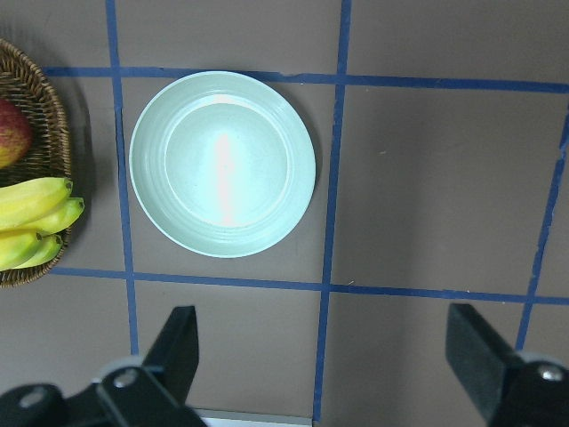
Prompt: Judging by the image, how wide do you think the pale green plate is?
Response: ~195 millimetres

